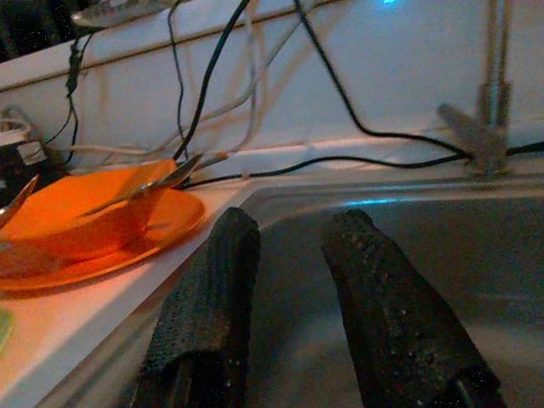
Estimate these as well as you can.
Q: Which lies at the greater depth: the spot at <303, 331> or the spot at <47, 342>?
A: the spot at <303, 331>
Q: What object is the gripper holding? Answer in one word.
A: Nothing
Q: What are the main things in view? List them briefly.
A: Sink, faucet, orange bowl and plate, cutlery, cables, gripper fingers
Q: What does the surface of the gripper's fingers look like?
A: Black, rough and textured
Q: What's the camera's distance to the orange plate seen at <174, 223> (cm)?
A: 36.3 centimetres
